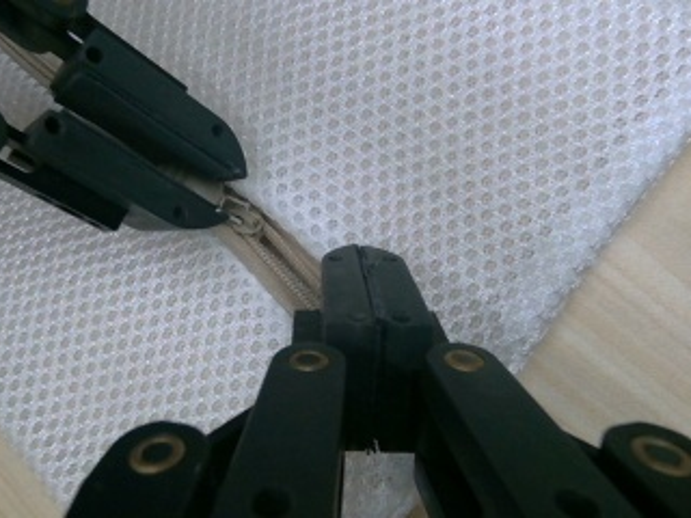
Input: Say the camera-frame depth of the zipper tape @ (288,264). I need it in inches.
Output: 4.6 in or so.
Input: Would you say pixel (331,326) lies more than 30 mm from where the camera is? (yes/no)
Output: Yes
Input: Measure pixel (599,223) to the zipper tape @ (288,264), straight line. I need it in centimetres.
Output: approx 7.3 cm
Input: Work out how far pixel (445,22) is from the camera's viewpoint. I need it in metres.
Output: About 0.122 m from the camera.
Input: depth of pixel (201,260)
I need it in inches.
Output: I'd say 4.7 in.
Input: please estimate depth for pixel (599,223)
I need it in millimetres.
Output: It's roughly 110 mm from the lens.
